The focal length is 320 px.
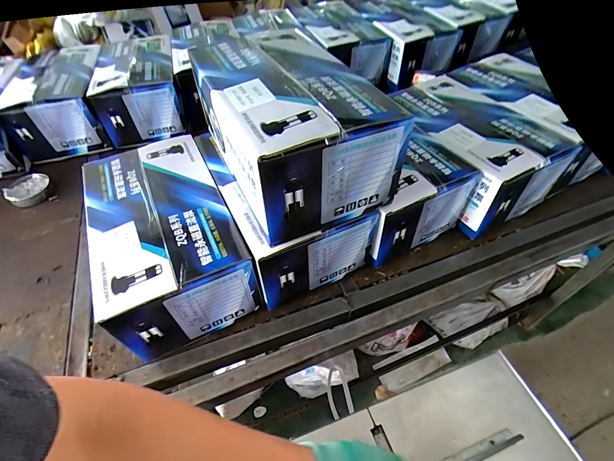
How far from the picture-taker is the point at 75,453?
28.8cm

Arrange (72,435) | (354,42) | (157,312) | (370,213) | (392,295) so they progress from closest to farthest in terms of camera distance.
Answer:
(72,435) < (157,312) < (370,213) < (392,295) < (354,42)

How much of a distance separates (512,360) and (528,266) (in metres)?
0.834

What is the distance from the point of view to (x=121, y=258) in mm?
518

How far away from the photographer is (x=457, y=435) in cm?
52.8

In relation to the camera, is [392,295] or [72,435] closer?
[72,435]

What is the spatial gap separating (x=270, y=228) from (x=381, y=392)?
0.384 m

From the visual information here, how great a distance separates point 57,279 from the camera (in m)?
0.713

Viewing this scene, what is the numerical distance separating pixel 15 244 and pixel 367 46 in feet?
4.022

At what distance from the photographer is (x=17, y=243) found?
2.584ft

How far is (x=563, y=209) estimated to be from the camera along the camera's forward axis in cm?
79.0

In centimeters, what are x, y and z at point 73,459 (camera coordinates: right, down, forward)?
(-20.6, 20.2, 28.6)

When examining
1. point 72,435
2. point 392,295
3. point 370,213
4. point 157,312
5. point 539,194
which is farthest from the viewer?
point 539,194

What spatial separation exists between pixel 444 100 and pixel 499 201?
34.0 centimetres

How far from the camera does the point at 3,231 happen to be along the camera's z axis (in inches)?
31.93

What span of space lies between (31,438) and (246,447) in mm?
195

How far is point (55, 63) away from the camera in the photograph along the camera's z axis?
2.989 feet

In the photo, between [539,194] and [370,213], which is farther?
[539,194]

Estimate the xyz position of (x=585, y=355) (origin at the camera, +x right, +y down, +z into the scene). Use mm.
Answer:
(1109, 496, 1296)

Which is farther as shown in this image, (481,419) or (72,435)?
(481,419)

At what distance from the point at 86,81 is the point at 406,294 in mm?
1009

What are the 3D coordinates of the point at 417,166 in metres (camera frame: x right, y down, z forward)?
(0.221, -0.127, 0.648)

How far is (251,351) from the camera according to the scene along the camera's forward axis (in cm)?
61.6
